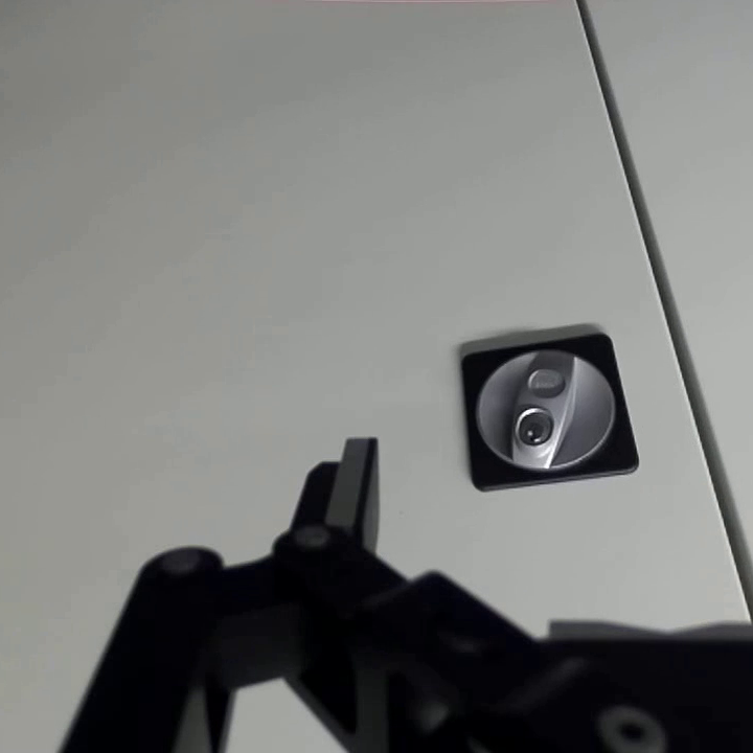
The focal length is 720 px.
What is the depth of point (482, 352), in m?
0.42
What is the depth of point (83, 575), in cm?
39.9
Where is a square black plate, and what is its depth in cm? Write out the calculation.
Pixel: (497, 474)
Edges: (465, 422), (625, 401)
Size in the image = √((625 − 465)² + (422 − 401)²) = 161 px
Physical size ≈ 8.7 cm
Depth = focal length × physical size ÷ size in the image = 720 × 8.7 ÷ 161 = 38.9 cm
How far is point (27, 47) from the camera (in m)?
0.70
